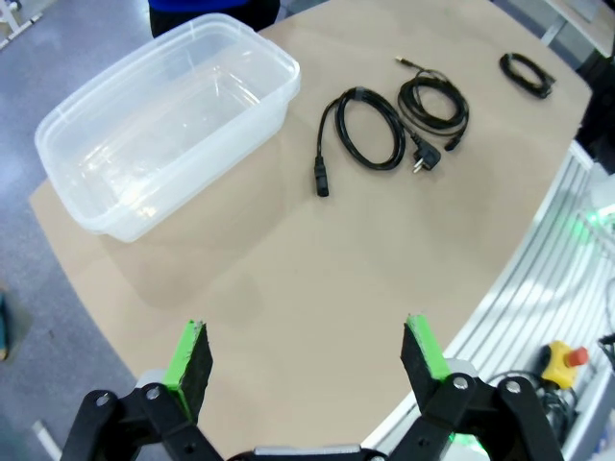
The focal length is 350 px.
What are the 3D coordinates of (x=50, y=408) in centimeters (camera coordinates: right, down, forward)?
(-109.2, 73.4, 106.3)

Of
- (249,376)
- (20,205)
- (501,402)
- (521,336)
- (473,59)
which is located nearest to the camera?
(501,402)

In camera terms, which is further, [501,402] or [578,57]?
[578,57]

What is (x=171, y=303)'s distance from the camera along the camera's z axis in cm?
41.0

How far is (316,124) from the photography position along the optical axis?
518 mm

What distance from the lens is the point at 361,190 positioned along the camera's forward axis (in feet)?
1.597

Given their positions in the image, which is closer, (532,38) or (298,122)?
(298,122)

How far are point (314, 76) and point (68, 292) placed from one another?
1349mm

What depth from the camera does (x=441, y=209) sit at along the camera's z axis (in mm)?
491

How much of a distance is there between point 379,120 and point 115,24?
89.47 inches

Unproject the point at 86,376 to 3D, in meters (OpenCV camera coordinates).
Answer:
(-0.896, 0.569, 1.144)

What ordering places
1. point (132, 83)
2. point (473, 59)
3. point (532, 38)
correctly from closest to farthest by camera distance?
point (132, 83) → point (473, 59) → point (532, 38)

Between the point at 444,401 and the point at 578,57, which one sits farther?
the point at 578,57

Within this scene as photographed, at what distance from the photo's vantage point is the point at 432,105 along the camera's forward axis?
561mm

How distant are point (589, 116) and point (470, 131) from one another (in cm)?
162.4

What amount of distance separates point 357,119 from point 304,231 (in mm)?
212

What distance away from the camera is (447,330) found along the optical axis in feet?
1.414

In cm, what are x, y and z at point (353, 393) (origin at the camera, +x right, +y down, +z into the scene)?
(5.7, 19.2, 39.5)

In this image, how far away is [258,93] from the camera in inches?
19.65

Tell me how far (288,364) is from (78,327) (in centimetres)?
125.1

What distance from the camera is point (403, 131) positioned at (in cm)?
51.9

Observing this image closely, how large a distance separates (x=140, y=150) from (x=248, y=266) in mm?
238

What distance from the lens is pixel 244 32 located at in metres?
0.425
